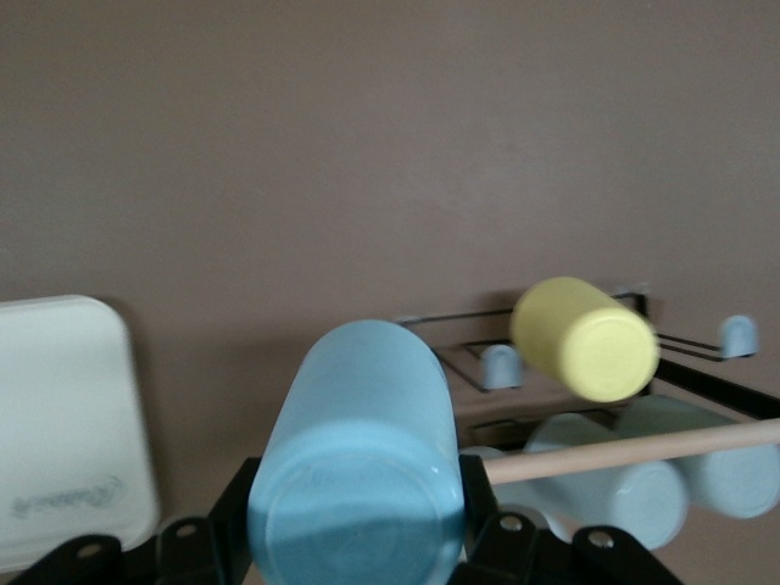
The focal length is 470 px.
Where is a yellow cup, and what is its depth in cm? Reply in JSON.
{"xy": [573, 332], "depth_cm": 27.6}
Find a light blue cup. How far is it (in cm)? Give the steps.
Pixel: (356, 499)
Edges: (265, 452), (456, 452)
Apparent size = 456 − 265 = 191 px
Physical size ≈ 5.6 cm
Distance from the camera = focal length × physical size ÷ apparent size = 470 × 5.6 ÷ 191 = 13.8 cm
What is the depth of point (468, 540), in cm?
12.5
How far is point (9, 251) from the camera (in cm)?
38.1
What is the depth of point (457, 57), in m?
0.40
